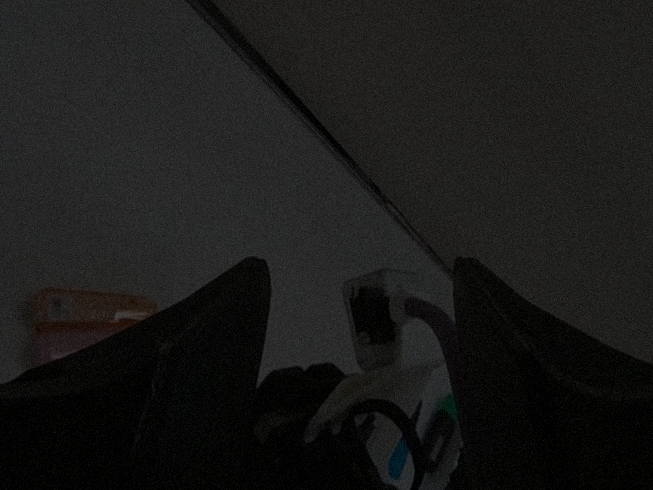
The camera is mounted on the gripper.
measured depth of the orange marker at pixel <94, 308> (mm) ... 367
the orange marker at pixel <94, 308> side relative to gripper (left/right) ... left
